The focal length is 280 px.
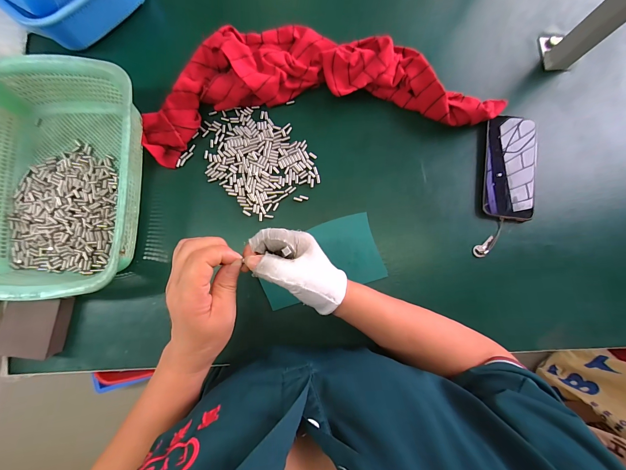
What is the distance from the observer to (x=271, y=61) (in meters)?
0.414

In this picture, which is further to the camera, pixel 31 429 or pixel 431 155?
pixel 31 429

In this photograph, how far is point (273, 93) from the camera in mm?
415

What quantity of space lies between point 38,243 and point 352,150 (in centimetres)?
46.5

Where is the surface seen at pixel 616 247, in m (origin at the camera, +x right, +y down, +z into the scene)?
(0.460, 0.019, 0.423)

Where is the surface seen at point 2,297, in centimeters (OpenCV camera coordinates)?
(-35.6, 7.1, 32.0)

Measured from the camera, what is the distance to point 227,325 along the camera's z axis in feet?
0.892

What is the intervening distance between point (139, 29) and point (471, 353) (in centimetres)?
71.0

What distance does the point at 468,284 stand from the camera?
0.402m

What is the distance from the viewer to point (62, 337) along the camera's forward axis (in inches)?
14.89

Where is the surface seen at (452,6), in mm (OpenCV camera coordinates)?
(240, -393, 479)

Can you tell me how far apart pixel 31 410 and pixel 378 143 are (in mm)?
1708

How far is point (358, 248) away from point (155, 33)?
52.5 cm

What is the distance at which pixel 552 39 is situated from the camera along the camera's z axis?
1.449 feet

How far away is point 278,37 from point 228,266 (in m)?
0.369

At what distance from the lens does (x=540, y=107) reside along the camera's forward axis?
449 millimetres

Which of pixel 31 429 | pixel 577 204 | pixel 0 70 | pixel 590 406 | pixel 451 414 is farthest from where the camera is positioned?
pixel 31 429

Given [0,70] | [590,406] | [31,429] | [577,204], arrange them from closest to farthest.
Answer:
[0,70] < [577,204] < [590,406] < [31,429]

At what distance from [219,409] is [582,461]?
0.272 meters

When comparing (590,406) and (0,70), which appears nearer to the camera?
(0,70)

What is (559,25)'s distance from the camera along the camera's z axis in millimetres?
455

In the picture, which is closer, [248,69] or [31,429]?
[248,69]

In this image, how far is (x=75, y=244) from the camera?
380 millimetres
